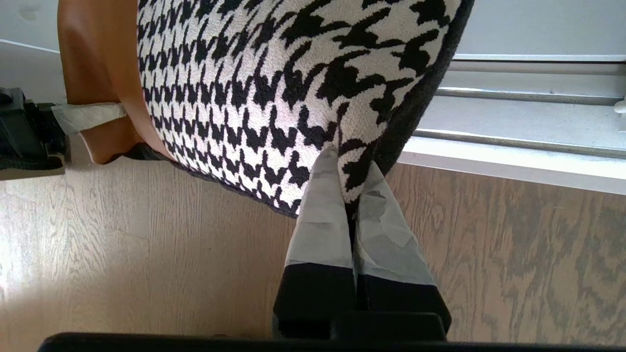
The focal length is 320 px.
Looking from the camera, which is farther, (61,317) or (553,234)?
(61,317)

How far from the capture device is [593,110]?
25.6 cm

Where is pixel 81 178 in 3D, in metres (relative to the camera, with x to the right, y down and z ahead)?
(-0.493, 0.003, 0.666)

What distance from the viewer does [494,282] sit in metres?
0.35

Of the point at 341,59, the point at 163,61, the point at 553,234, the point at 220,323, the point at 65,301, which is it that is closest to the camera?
the point at 341,59

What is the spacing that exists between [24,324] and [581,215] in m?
1.23

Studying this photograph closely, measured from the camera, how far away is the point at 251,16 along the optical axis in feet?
0.51

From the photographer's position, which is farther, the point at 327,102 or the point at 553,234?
the point at 553,234

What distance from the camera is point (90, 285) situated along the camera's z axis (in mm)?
685

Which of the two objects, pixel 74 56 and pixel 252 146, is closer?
pixel 252 146

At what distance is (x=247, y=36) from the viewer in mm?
156

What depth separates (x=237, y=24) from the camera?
6.43 inches

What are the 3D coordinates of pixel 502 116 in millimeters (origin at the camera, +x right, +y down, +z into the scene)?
(173, -55, 286)

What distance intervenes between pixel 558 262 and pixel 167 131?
397 millimetres

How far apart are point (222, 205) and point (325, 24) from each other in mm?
406

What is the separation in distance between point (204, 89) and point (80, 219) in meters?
0.67

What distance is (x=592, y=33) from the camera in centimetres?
24.9

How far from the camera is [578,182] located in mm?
269

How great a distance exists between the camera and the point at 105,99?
315 millimetres

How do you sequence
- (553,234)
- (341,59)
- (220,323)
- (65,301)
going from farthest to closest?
(65,301)
(220,323)
(553,234)
(341,59)

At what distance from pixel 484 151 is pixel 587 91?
9.1cm

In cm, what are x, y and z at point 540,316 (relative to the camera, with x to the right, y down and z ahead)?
(24.3, 15.0, 33.4)

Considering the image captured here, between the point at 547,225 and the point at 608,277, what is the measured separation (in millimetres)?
72
